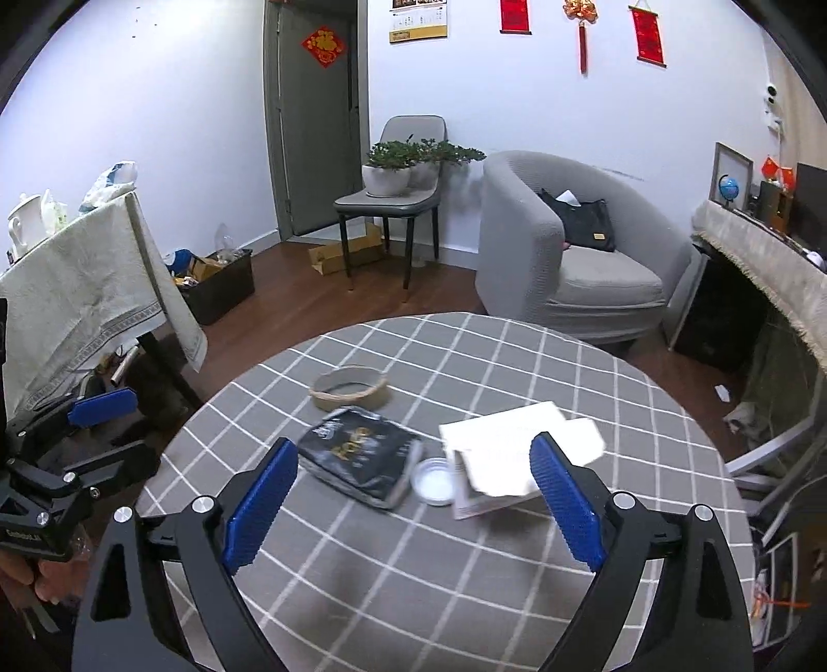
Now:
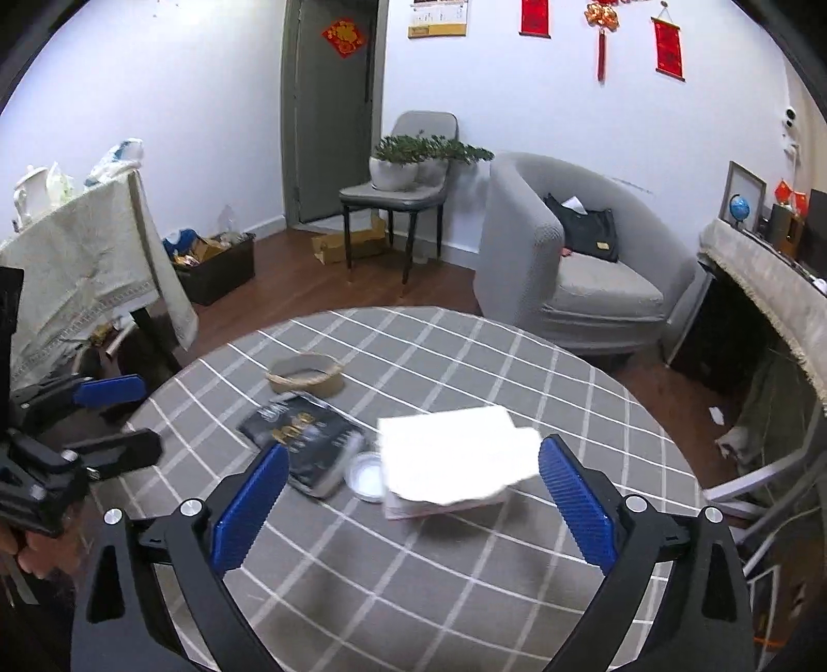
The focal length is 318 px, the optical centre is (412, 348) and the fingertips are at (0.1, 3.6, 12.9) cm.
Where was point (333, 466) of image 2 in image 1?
[401, 476]
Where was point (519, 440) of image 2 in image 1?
[579, 431]
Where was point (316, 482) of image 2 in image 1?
[388, 494]
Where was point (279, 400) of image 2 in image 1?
[331, 417]
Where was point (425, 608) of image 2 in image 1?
[495, 598]
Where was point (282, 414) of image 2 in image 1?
[337, 431]
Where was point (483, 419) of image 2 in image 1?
[536, 415]
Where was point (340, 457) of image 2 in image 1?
[406, 467]
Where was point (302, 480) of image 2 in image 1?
[372, 494]
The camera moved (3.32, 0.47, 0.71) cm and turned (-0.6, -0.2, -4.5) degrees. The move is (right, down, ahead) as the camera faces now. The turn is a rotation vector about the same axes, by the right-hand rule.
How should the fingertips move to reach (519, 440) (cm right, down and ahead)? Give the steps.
In image 1: (579, 431)
Lens distortion: too large to triangulate
Depth by eye ≈ 13.9 cm
Right of the camera ≈ 5.0 cm
Down from the camera ≈ 4.3 cm
Offset = (right, down, depth) - fingertips = (5.0, 4.3, 13.9) - (0.1, 3.6, 12.9) = (4.9, 0.7, 1.0) cm
Between the fingers? maybe
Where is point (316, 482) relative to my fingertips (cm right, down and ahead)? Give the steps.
In image 1: (388, 494)
Lens distortion: too large to triangulate
Depth by eye ≈ 15.9 cm
Right of the camera ≈ -5.3 cm
Down from the camera ≈ 7.4 cm
Offset = (right, down, depth) - fingertips = (-5.3, 7.4, 15.9) - (0.1, 3.6, 12.9) = (-5.4, 3.8, 3.0) cm
Between the fingers? no
